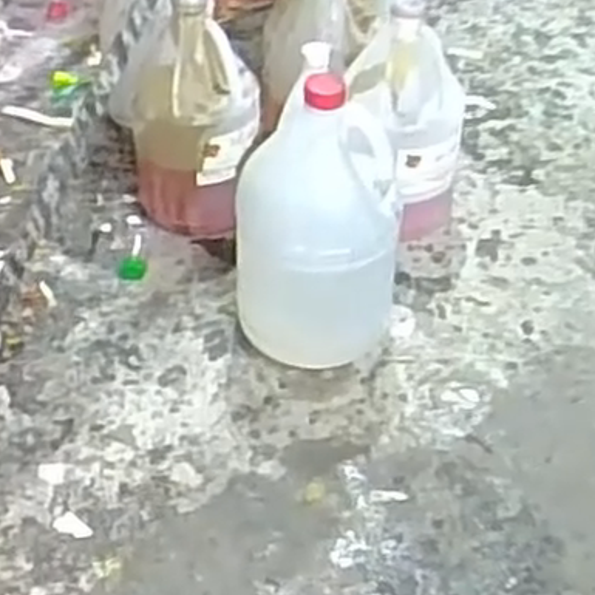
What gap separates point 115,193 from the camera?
147.8 cm

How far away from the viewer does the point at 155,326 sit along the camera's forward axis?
49.53 inches

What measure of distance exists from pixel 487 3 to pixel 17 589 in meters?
1.272

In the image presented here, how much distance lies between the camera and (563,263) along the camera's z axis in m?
1.339

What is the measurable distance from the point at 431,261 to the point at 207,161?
0.303 m

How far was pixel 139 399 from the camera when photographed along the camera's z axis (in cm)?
117.5

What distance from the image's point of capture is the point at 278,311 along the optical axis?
119.0 cm

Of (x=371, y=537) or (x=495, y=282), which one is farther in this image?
(x=495, y=282)

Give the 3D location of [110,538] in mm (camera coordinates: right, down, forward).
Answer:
(-179, 230, 1044)

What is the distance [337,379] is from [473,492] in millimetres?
195

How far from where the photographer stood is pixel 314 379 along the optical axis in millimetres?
1198

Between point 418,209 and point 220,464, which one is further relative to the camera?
point 418,209

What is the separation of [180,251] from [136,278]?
0.069m

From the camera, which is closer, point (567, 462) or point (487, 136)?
point (567, 462)

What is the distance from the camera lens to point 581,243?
1.370 metres

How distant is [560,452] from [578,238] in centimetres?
34.2

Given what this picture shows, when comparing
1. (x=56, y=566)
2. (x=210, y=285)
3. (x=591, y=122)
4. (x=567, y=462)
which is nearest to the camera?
(x=56, y=566)

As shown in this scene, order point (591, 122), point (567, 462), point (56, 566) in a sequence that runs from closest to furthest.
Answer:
1. point (56, 566)
2. point (567, 462)
3. point (591, 122)

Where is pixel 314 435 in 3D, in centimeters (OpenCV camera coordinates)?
(1.7, 14.1, 113.9)

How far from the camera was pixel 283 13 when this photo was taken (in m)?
1.415

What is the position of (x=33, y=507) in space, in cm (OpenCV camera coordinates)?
(-26.0, 20.7, 107.3)

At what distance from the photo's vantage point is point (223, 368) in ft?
3.982

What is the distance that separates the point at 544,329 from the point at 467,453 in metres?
0.202
